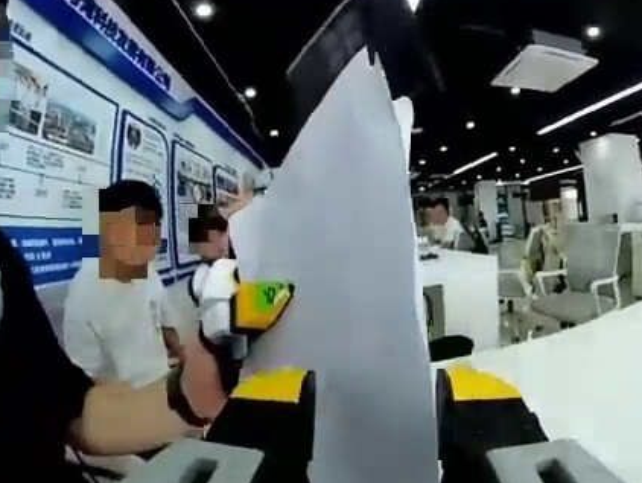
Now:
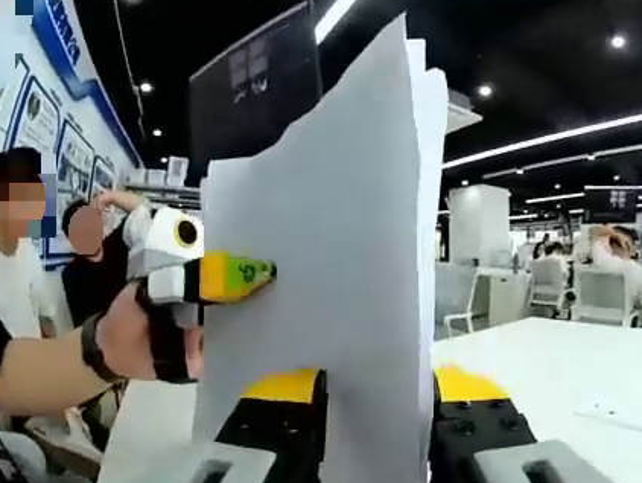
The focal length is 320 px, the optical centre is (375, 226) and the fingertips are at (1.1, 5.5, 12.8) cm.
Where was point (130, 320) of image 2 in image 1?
[202, 363]
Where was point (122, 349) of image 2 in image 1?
[202, 392]
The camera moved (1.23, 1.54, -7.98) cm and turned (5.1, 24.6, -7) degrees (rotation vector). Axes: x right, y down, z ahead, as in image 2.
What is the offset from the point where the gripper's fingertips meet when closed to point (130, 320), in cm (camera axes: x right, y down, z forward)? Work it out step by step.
Same point in image 1: (202, 363)
Lens distortion: too large to triangulate
Depth by eye ≈ 19.7 cm
Right of the camera ≈ -20.1 cm
Down from the camera ≈ 7.7 cm
Offset = (right, down, depth) - fingertips = (-20.1, 7.7, 19.7) - (1.1, 5.5, 12.8) = (-21.2, 2.2, 6.9) cm
Would the fingertips close on that exact spot? no
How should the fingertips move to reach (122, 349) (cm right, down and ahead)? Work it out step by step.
Same point in image 1: (202, 392)
Lens distortion: too large to triangulate
Depth by eye ≈ 19.4 cm
Right of the camera ≈ -21.5 cm
Down from the camera ≈ 10.5 cm
Offset = (right, down, depth) - fingertips = (-21.5, 10.5, 19.4) - (1.1, 5.5, 12.8) = (-22.6, 5.0, 6.6) cm
Would the fingertips close on that exact spot? no
